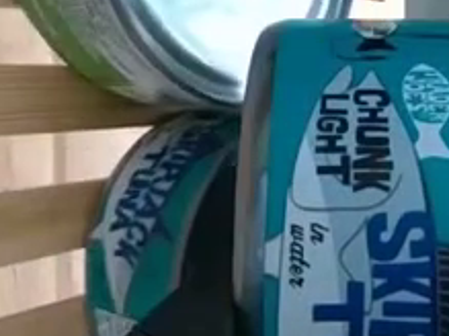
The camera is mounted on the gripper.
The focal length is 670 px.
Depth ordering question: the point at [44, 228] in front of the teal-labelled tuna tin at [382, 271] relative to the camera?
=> no
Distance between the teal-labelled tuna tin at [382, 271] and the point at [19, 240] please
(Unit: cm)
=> About 9.2 cm apart.
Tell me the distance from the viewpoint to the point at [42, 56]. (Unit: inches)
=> It's about 5.8 in away.
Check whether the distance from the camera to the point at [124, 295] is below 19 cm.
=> yes
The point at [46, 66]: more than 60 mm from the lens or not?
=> yes
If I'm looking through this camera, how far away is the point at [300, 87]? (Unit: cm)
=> About 8.8 cm.
